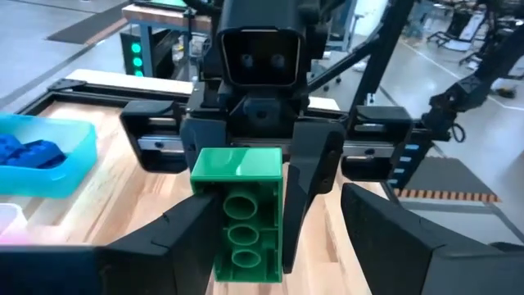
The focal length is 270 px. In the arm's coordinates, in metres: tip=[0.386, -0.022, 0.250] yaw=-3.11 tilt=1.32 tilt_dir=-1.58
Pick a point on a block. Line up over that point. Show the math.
Block: pixel (242, 169)
Spot straight below the gripper: (276, 243)
Error right in the picture ≈ -0.020 m
Error up in the picture ≈ -0.004 m
Picture right, in the arm's axes = (cos(yaw), sin(yaw)) = (cos(-3.11), sin(-3.11)) = (-1.000, -0.032)
Picture up, in the arm's axes = (-sin(yaw), cos(yaw)) = (0.032, -1.000)
Move = error right × picture right + error up × picture up = -0.020 × (-1.000, -0.032) + (-0.004) × (0.032, -1.000) = (0.020, 0.005) m
Target = tip + move = (0.386, -0.022) + (0.020, 0.005) = (0.406, -0.017) m
Length of the move = √(0.020² + 0.005²) = 0.021 m
Lined up to begin with (within 0.02 m)? 0.021 ≥ 0.02, so no
